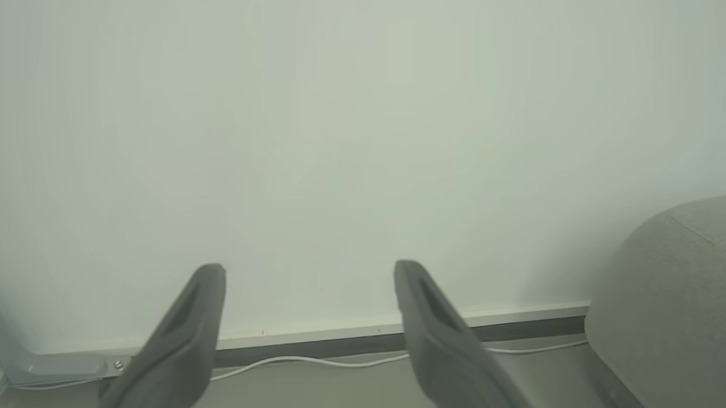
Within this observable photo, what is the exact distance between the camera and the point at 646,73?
642 millimetres

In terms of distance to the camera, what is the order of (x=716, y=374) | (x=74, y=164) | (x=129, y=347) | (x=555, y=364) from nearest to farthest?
(x=716, y=374)
(x=74, y=164)
(x=129, y=347)
(x=555, y=364)

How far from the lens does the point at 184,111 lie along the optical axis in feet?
1.816

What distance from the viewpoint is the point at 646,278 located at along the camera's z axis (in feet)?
1.853

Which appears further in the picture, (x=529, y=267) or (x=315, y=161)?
(x=529, y=267)

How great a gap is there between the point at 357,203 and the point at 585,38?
378 mm

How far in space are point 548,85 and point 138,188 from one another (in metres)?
0.598

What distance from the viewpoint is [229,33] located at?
1.722 ft

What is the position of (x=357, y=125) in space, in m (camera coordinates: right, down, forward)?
(-0.008, -0.109, 0.605)

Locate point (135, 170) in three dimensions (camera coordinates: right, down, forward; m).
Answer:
(-0.321, -0.049, 0.573)

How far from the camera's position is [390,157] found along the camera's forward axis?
2.077 feet

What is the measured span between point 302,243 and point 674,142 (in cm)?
60.1

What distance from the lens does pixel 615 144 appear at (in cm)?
68.7

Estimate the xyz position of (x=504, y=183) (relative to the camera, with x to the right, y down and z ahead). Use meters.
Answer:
(0.219, -0.030, 0.686)

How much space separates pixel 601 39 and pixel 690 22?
12.7 cm

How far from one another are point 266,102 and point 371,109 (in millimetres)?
142

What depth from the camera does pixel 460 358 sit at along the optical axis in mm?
75

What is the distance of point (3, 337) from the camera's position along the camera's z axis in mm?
599

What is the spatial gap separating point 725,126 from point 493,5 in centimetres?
44.2

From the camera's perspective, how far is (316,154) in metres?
0.613

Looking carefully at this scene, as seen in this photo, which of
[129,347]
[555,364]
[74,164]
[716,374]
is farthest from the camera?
[555,364]

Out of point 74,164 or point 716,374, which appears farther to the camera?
point 74,164

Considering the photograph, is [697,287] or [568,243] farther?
[568,243]
